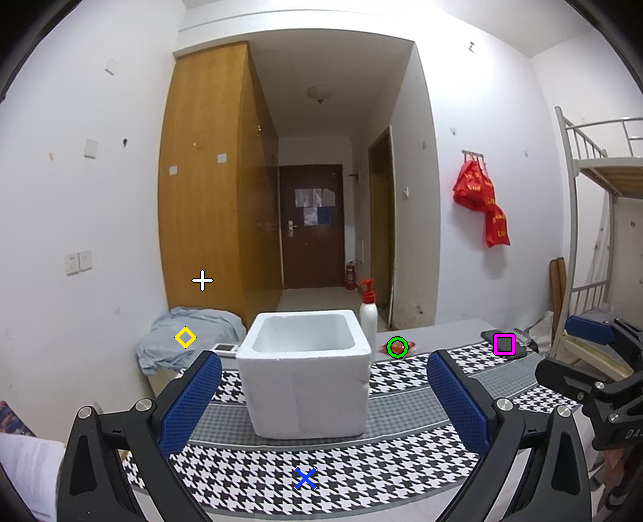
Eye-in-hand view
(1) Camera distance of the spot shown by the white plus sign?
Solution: approx. 149.4 centimetres
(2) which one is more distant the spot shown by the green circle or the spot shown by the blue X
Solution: the spot shown by the green circle
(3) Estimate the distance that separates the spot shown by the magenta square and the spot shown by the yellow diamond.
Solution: approx. 143.3 centimetres
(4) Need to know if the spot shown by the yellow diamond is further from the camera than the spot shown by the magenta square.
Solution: yes
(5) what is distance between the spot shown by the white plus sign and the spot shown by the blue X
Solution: approx. 148.0 centimetres
